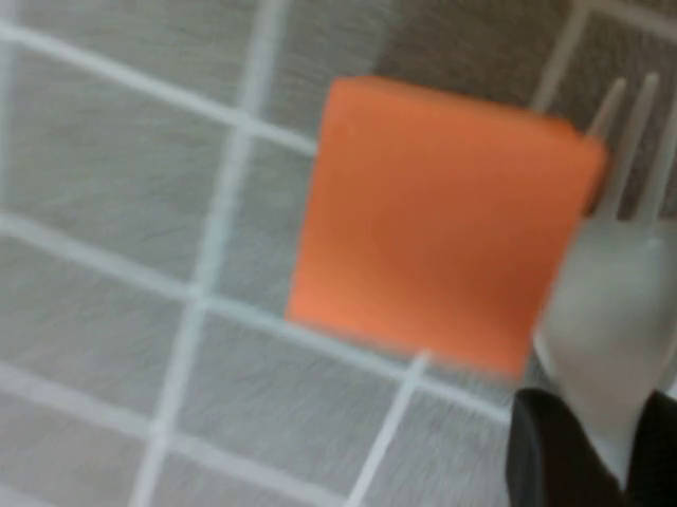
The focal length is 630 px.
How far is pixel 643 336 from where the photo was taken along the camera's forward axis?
130 millimetres

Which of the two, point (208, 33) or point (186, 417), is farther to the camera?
point (186, 417)

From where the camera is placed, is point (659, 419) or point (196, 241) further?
point (196, 241)

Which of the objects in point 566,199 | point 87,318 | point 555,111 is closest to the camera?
point 566,199

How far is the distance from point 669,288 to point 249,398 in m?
0.098

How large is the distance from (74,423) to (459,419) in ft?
0.327

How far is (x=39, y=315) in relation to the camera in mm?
159

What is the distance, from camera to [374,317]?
0.112 metres

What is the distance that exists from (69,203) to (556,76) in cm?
10.9

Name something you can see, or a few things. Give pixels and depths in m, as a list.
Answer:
- orange foam cube (440, 218): 0.105 m
- grey fork (614, 306): 0.130 m

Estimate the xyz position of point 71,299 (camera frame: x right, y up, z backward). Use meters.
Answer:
(-0.063, -0.009, -0.156)

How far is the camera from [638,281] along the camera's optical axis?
129mm

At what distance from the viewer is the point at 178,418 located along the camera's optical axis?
16.5 cm

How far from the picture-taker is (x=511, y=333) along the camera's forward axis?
11.0cm

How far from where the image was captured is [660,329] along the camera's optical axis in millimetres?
129

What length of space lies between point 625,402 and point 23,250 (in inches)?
5.47

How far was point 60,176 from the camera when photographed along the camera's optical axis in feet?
0.478

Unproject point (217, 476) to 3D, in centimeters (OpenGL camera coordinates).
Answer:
(-3.0, -5.8, -17.0)
